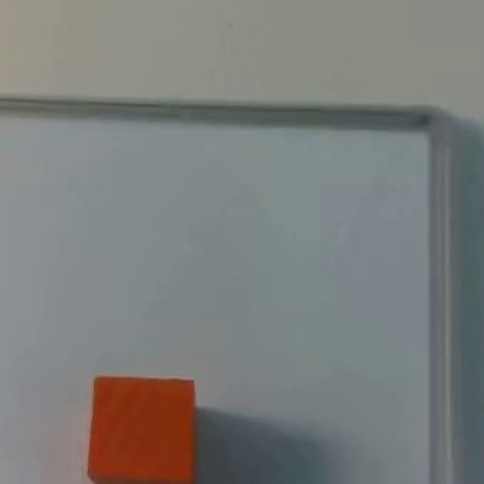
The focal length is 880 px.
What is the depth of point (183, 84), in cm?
54.6
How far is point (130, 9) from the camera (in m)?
0.572
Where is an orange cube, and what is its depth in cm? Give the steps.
Pixel: (143, 444)
Opposite edges: (90, 435), (193, 439)
Apparent span = sqrt((193 - 90)^2 + (439 - 435)^2) = 103 px
Physical span: about 4.7 cm
Distance from the camera = focal length * physical span / apparent span = 880 * 4.7 / 103 = 40.2 cm
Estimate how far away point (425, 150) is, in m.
0.502
